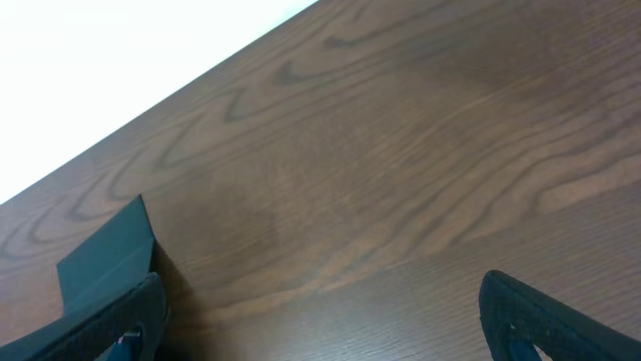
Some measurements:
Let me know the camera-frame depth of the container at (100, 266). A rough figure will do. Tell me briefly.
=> The container at (100, 266) is at a depth of 19 inches.
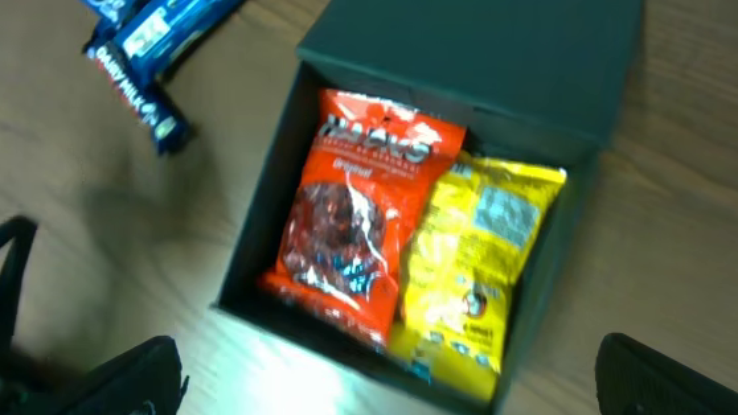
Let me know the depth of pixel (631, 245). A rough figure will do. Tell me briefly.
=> Pixel (631, 245) is at a depth of 12 inches.
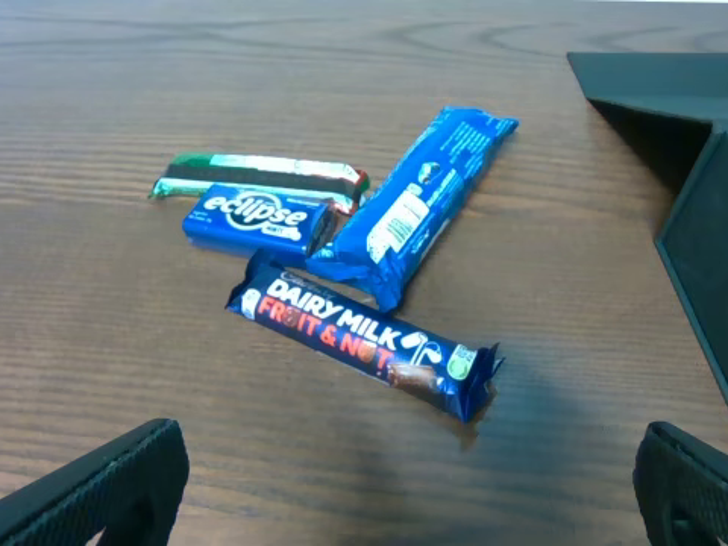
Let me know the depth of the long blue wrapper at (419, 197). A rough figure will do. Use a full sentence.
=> The long blue wrapper at (419, 197) is at a depth of 10 inches.
